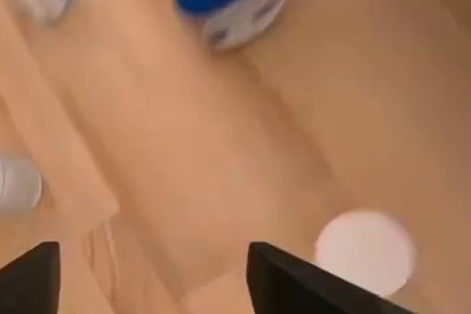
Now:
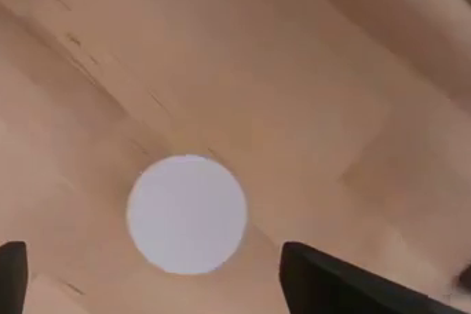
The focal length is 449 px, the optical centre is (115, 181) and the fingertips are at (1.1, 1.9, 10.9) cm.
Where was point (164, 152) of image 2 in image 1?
[355, 210]
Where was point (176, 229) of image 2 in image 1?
[353, 260]
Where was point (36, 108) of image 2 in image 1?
[264, 153]
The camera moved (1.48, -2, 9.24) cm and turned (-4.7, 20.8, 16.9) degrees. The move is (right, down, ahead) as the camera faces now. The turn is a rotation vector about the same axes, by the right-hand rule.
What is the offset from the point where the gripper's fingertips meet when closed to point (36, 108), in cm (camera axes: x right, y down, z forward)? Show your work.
Match in image 1: (264, 153)
Lens distortion: small
Without the rotation = (264, 153) rotated by (4.7, -20.8, -16.9) degrees = (79, 101)
Parallax in x = 79 - 36 = 43 px
Pixels from centre = 79 - 115 = -36 px
Depth = (focal length · move right - pixels from centre · move ahead) / parallax = (449 · 1.48 - (-36) · 9.24) / 43 = (664.52 - (-332.64)) / 43 = 997.16 / 43 = 23.2 cm
Right of the camera = (x - centre x) · depth / focal length = (36 - 115) · 23.2 / 449 = -4.1 cm
Down from the camera = (y - centre y) · depth / focal length = (108 - 181) · 23.2 / 449 = -3.8 cm
Offset = (right, down, depth) - fingertips = (-4.1, -3.8, 23.2) - (1.1, 1.9, 10.9) = (-5.2, -5.7, 12.3) cm
Is that point where the fingertips would close? no
